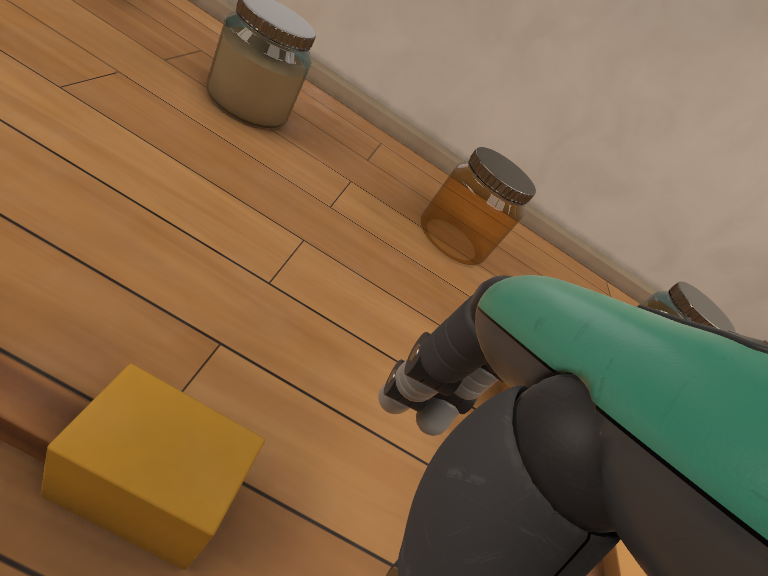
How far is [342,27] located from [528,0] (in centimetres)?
102.8

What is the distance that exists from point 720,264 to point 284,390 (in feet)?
11.108

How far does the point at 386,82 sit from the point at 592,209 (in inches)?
58.96

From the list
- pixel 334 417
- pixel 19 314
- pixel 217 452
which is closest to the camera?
pixel 217 452

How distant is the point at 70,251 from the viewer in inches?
14.47

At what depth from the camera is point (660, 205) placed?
2.840 metres

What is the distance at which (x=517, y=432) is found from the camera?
0.094m

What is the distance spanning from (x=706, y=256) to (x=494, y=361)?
3.450 meters

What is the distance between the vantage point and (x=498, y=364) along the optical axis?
0.130 meters

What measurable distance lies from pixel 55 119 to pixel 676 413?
0.560m

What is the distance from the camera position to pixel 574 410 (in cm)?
8.8

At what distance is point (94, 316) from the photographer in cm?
34.2

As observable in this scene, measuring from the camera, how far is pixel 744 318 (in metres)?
3.107

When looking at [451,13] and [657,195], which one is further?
[657,195]

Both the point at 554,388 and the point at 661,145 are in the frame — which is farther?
the point at 661,145

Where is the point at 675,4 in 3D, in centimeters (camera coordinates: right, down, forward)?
(143.0, -139.0, 230.5)

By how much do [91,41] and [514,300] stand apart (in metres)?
0.671

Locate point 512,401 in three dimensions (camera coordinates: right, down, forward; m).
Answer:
(0.027, 0.024, 0.098)

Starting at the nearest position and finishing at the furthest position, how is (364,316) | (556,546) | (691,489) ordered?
1. (691,489)
2. (556,546)
3. (364,316)

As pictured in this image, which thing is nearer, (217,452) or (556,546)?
(556,546)

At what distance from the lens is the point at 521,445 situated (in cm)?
9.1

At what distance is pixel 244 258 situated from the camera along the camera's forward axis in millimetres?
458

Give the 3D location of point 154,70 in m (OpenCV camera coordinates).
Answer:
(-0.296, -0.280, 0.605)
